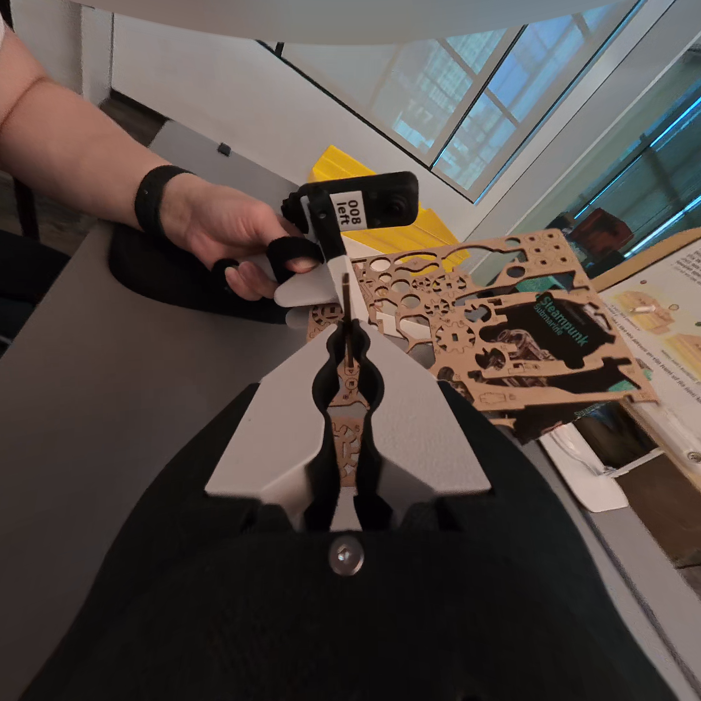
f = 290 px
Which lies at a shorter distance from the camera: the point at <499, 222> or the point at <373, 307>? the point at <373, 307>
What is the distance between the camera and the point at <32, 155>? 25.9 cm
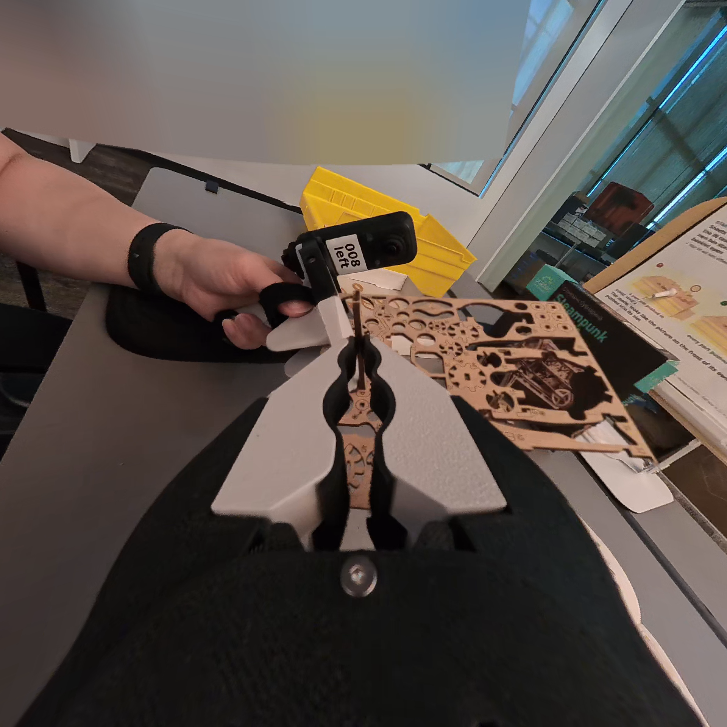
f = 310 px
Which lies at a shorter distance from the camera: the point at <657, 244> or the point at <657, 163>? the point at <657, 244>
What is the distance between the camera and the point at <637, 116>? 308.1 cm
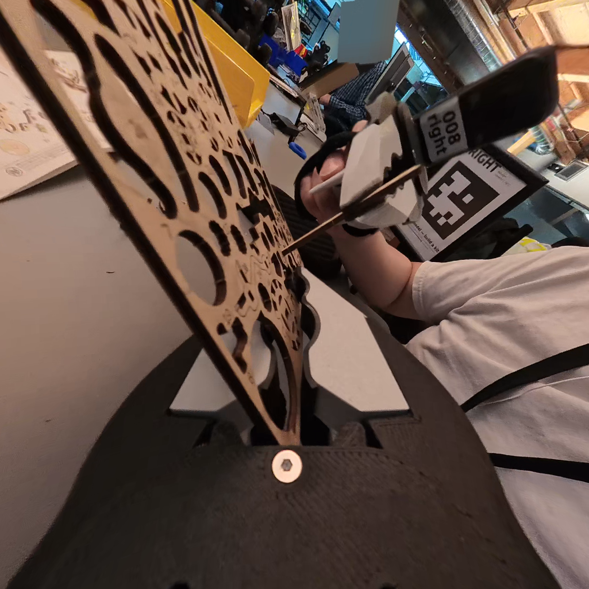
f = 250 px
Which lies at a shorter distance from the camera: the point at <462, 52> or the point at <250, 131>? the point at <250, 131>
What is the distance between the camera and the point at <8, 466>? 10.5 cm
